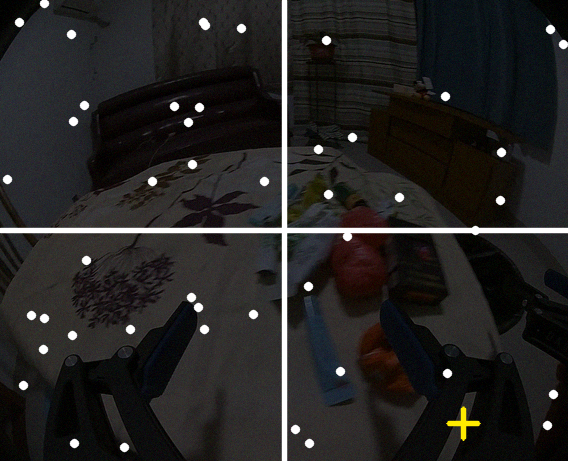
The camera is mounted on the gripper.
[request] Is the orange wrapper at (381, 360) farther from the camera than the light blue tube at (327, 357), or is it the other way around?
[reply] The light blue tube.
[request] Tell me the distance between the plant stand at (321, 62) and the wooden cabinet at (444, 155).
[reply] Estimated: 4.8 ft.
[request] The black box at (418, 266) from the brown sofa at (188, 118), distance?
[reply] They're about 7.8 ft apart.
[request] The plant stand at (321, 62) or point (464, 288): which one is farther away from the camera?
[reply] I'd go with the plant stand at (321, 62).
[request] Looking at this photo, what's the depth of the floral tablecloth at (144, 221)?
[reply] Estimated at 1.0 ft.
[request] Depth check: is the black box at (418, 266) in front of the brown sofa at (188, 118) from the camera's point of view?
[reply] yep
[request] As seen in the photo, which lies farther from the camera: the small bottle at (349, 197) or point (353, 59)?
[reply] Farther: point (353, 59)
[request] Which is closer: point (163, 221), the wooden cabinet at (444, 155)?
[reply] Point (163, 221) is nearer the lens.
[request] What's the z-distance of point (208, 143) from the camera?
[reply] The camera is 5.7 ft from point (208, 143).
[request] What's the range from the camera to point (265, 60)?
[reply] I'd say 7.0 ft.
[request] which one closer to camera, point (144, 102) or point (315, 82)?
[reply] Looks like point (144, 102).
